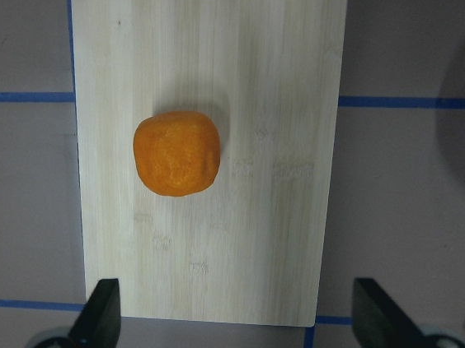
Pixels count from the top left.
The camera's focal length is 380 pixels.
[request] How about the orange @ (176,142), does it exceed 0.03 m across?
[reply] Yes.
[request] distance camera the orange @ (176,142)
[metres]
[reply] 0.30
